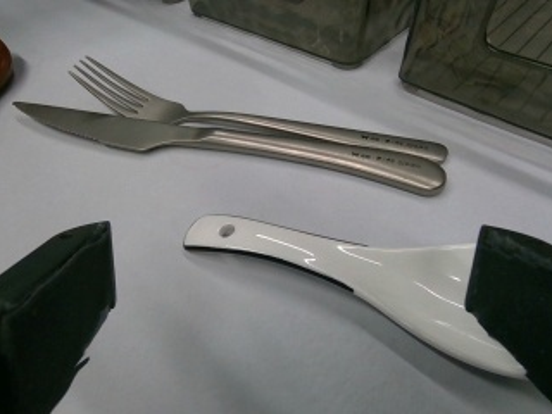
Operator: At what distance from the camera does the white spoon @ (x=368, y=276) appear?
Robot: About 126 mm.
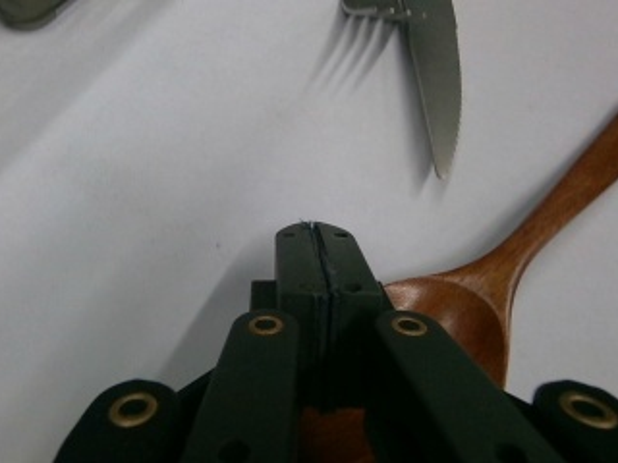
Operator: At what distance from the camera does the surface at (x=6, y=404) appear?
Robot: About 96 mm.
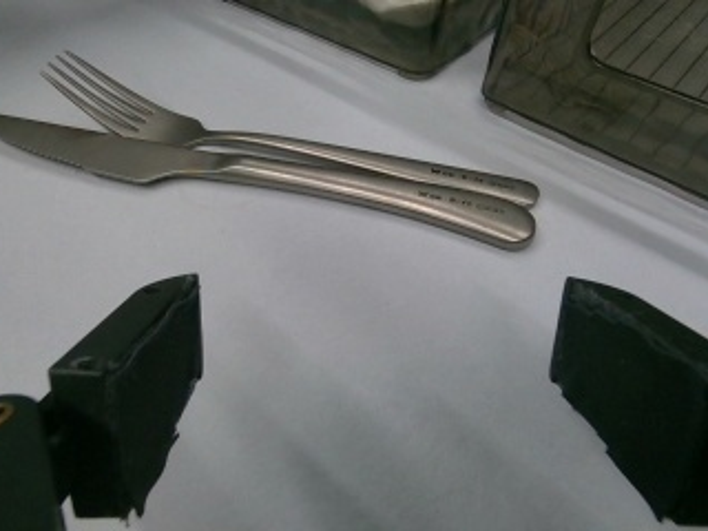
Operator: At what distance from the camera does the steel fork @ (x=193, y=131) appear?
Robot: About 190 mm.
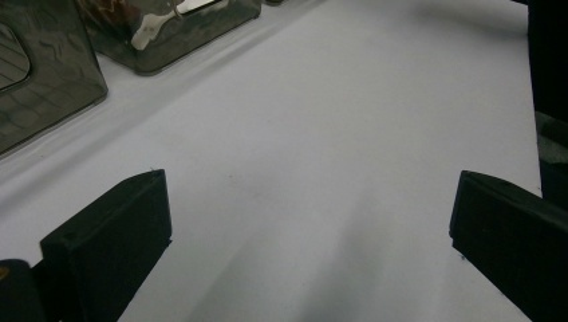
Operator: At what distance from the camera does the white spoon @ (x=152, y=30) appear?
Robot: About 189 mm.
